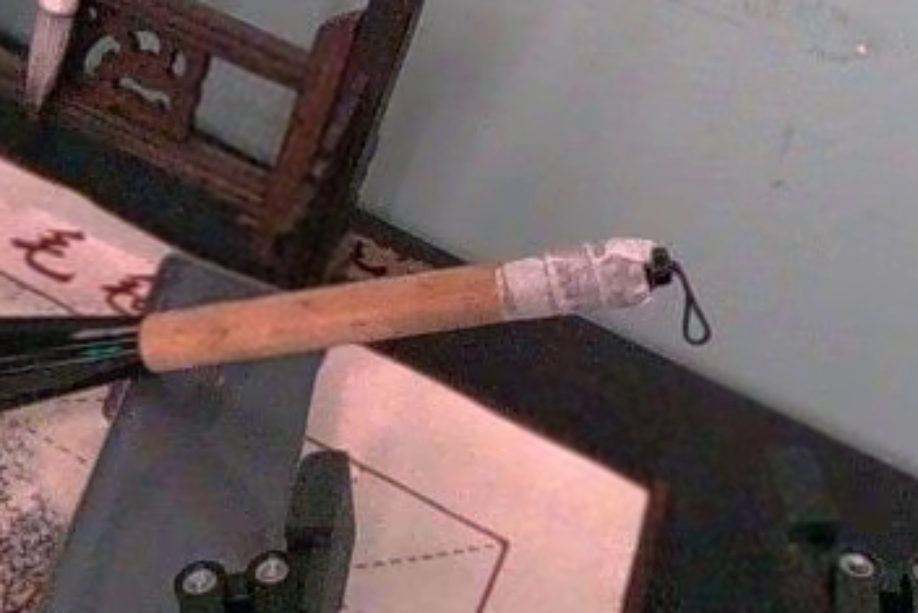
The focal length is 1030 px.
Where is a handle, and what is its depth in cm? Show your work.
Position in the image: (595, 275)
Edges: (142, 341), (651, 269)
Apparent size = sqrt((651 - 142)^2 + (341 - 269)^2) = 514 px
Physical size ≈ 11.2 cm
Distance from the camera = focal length * physical size / apparent size = 1030 * 11.2 / 514 = 22.4 cm
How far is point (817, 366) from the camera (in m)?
0.43
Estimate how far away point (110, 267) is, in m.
0.36
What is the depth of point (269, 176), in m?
0.32
